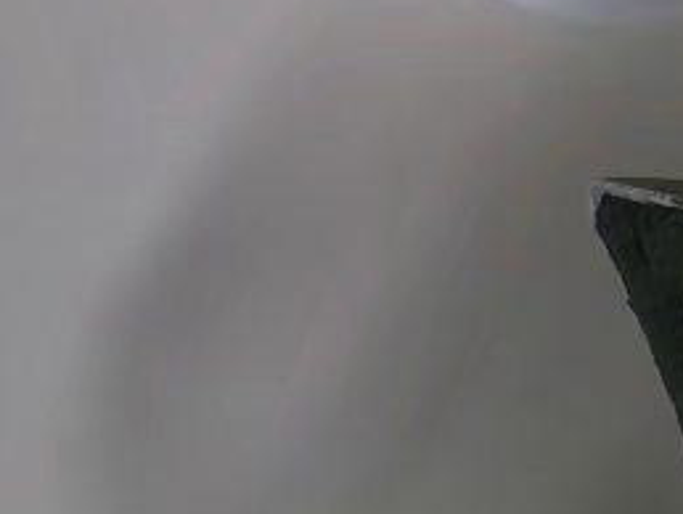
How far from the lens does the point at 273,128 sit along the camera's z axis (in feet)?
0.577

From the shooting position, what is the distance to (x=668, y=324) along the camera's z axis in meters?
0.096

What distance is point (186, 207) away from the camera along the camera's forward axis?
0.173m

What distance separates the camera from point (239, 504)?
148mm

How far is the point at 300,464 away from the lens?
5.88 inches
